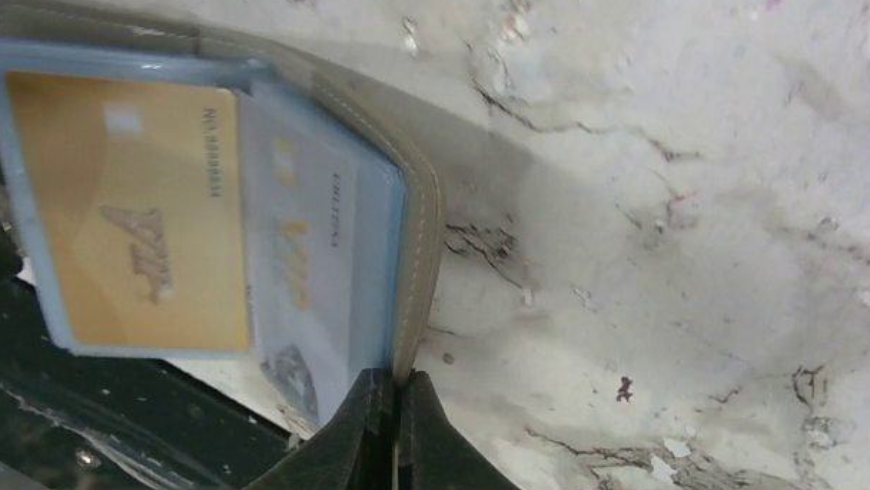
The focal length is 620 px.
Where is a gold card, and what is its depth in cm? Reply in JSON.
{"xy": [130, 142], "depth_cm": 16.0}
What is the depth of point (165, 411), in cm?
25.4
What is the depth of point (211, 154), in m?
0.163
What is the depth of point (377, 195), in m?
0.127
